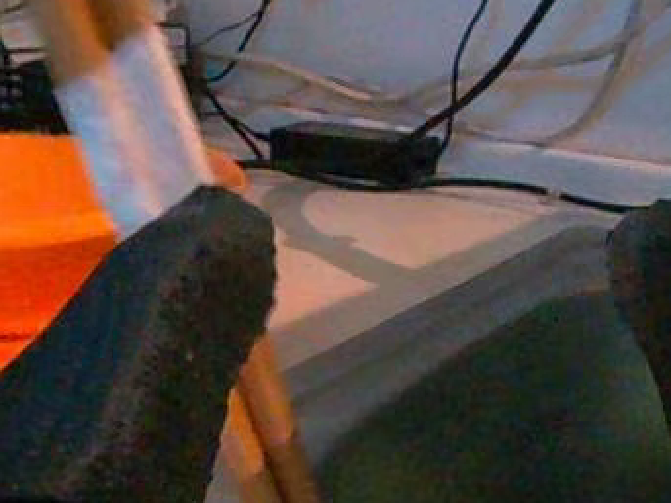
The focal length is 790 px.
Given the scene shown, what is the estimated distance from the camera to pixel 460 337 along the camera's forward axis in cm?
35.1

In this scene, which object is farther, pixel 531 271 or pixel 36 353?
pixel 531 271

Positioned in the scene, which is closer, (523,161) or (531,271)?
(531,271)

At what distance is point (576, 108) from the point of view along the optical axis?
539mm

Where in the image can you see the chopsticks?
(112, 122)

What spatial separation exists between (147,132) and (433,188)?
49.2 centimetres

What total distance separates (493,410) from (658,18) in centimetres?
28.1

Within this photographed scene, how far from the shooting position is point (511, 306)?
388 millimetres

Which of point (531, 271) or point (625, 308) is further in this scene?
point (531, 271)

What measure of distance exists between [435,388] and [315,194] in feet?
0.868

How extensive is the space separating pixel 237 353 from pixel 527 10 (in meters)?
0.494

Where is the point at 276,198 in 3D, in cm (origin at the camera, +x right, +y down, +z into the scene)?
(-4.0, -3.7, 54.8)

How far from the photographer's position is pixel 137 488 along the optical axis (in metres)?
0.067

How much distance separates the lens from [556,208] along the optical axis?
53.1 cm

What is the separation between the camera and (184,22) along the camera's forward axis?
763 mm

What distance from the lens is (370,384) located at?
298 millimetres

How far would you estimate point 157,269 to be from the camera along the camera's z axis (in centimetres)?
8.1

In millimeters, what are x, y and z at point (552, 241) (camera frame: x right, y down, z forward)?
(130, -6, 466)
